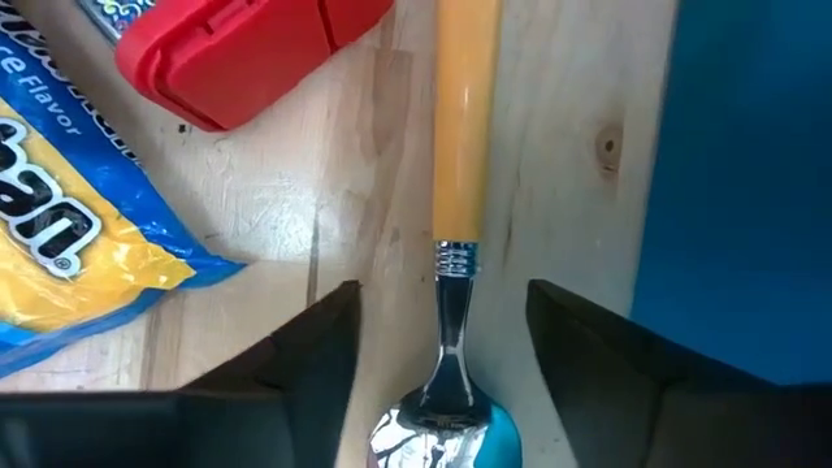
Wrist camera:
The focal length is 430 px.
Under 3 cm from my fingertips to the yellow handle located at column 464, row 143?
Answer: no
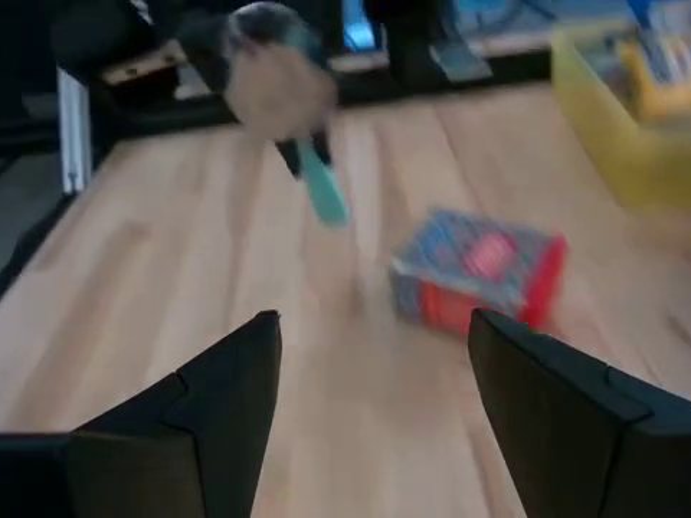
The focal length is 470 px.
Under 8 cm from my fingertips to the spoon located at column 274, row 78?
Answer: no
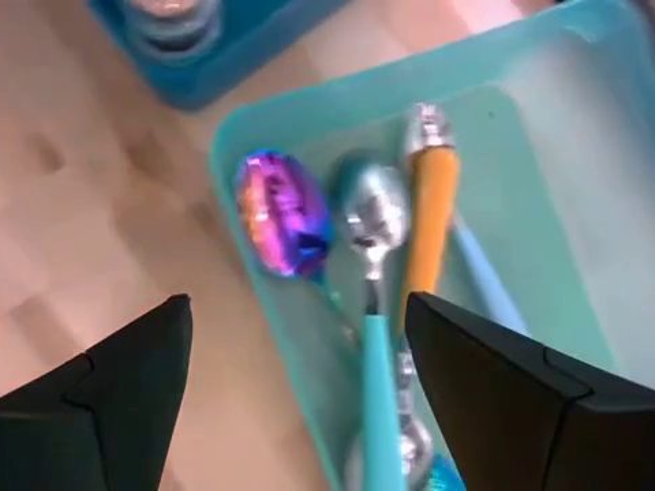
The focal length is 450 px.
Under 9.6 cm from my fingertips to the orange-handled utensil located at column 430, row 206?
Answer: no
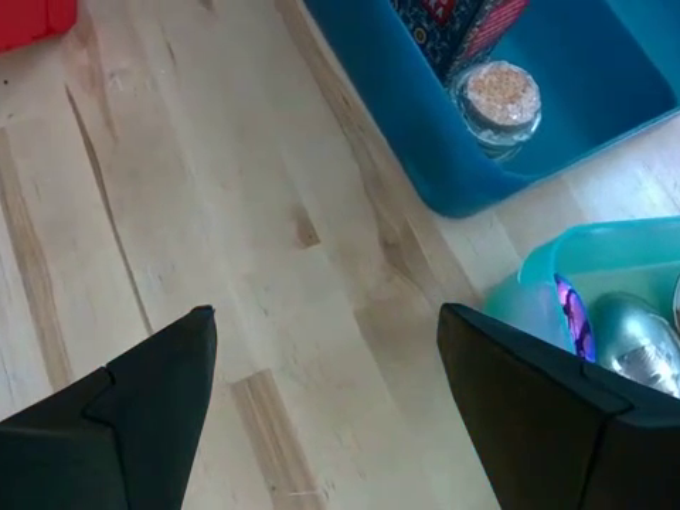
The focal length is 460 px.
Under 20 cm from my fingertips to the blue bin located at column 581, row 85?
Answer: no
